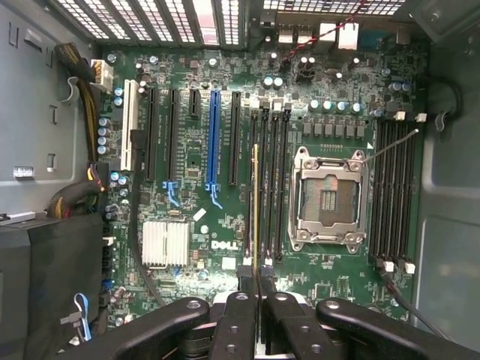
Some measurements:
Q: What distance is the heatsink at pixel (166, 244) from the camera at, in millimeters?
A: roughly 291 millimeters
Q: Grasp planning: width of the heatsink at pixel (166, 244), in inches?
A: roughly 1.8 inches
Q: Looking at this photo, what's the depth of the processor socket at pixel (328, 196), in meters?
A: roughly 0.291 meters
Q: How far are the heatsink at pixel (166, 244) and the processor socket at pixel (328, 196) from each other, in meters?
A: roughly 0.165 meters
